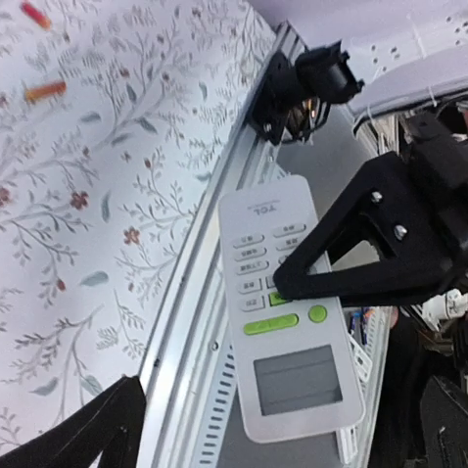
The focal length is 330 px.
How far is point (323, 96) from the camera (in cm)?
44.8
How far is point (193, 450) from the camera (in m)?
0.30
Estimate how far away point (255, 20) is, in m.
0.52
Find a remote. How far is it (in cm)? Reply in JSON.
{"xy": [285, 323], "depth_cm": 15.5}
